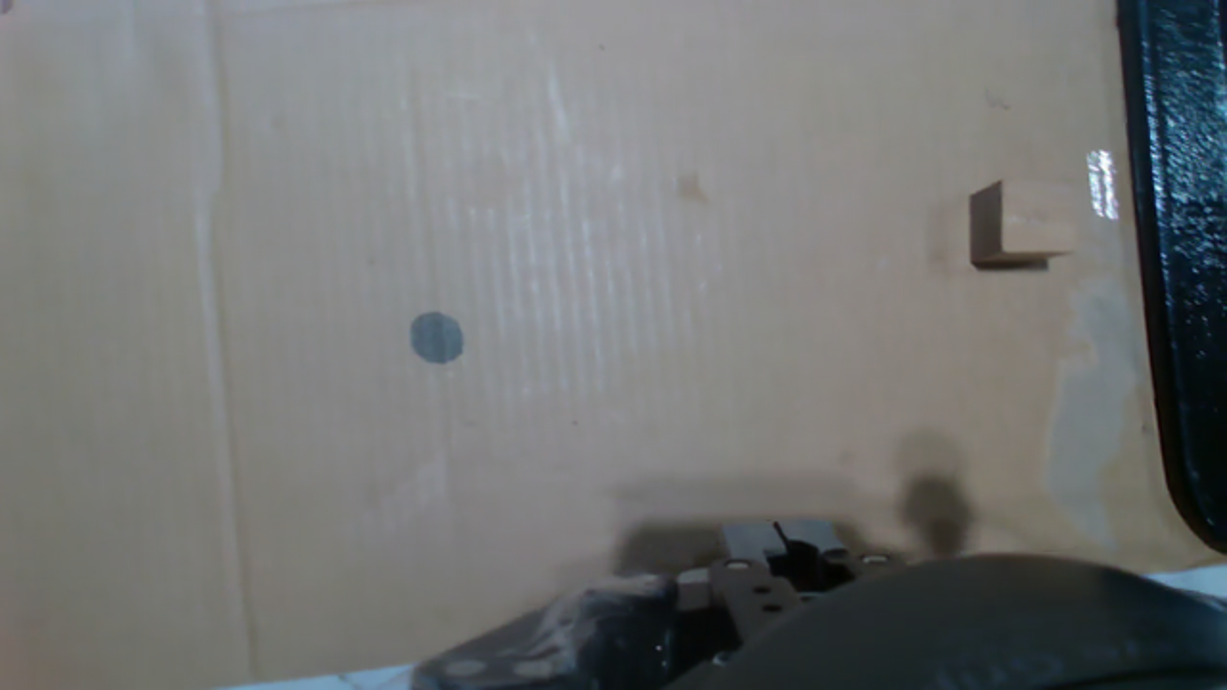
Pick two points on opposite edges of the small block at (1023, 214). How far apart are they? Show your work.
Actual span ≈ 3.2 cm
Edges: (1023, 183), (1023, 263)
Apparent span = 263 - 183 = 80 px
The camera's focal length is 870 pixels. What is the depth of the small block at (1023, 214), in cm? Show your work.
Distance from the camera = focal length × actual span / apparent span = 870 × 3.2 / 80 = 34.8 cm
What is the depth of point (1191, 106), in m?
0.367
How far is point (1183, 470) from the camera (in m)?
0.367
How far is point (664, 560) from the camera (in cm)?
36.2
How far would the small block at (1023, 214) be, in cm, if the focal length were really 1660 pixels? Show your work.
Distance from the camera = focal length × actual span / apparent span = 1660 × 3.2 / 80 = 66.4 cm
